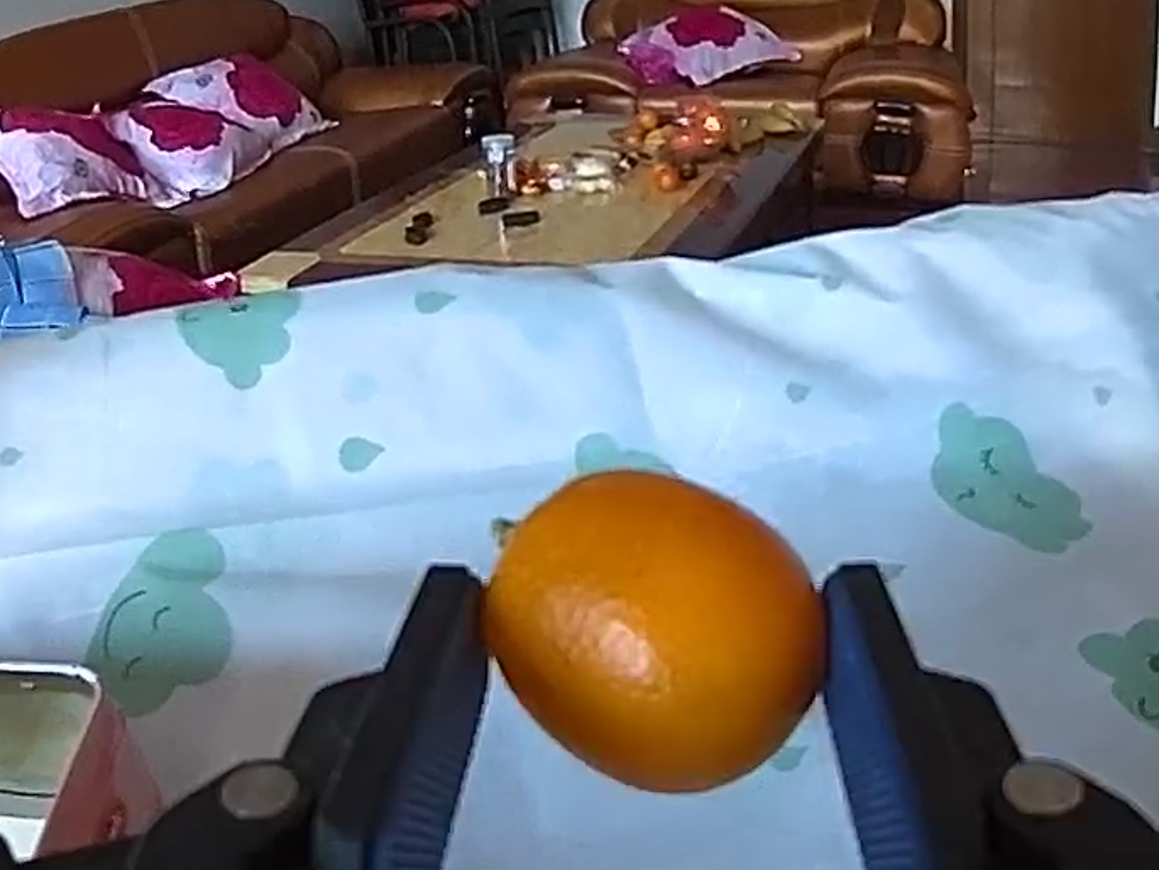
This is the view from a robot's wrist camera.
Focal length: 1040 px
Edge to edge, the orange at (647,613) spans 0.038 metres.
